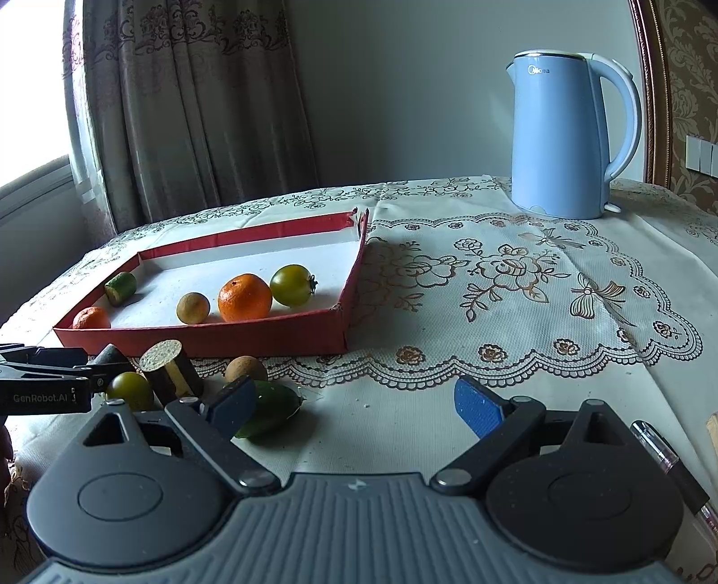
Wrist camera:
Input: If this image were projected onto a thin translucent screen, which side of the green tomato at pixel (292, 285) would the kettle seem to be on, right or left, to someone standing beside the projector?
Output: Right
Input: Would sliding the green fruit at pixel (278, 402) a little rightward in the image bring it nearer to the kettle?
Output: Yes
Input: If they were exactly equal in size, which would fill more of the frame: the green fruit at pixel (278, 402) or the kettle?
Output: The green fruit
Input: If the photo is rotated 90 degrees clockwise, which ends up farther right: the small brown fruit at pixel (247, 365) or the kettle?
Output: The kettle
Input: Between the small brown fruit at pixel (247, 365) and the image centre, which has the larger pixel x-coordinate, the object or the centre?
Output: The centre
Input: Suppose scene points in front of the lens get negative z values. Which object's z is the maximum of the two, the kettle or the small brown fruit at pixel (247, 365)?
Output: The small brown fruit
